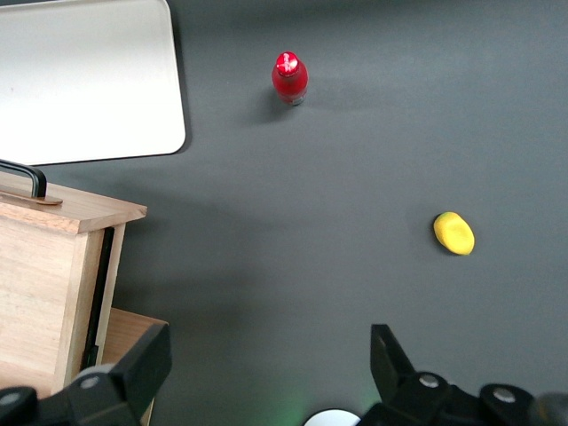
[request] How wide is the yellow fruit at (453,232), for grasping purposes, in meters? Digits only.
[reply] 0.056
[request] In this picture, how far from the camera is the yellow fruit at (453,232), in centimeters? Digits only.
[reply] 59.3
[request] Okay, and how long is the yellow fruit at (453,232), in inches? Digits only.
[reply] 3.3
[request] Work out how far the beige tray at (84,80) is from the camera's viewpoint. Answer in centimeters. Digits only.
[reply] 61.1
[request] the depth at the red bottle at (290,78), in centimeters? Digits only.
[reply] 43.7
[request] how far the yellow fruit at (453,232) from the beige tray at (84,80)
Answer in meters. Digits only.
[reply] 0.711
